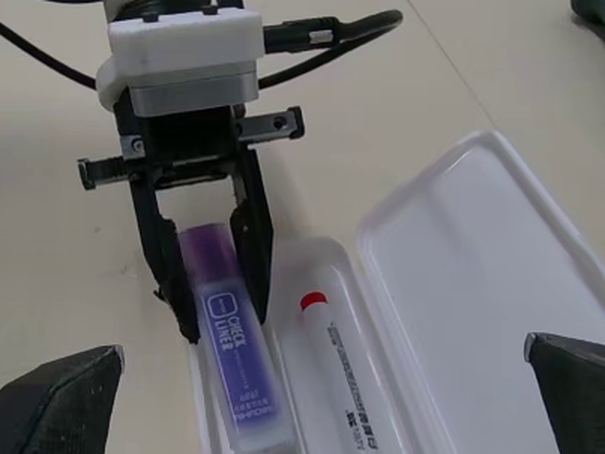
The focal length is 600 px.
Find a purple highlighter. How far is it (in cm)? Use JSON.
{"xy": [258, 426], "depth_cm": 23.5}
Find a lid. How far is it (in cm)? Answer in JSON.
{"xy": [476, 263], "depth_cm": 25.5}
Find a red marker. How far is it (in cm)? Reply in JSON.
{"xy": [353, 421], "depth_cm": 24.6}
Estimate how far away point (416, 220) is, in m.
0.29
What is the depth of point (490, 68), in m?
0.46
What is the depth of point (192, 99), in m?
0.21
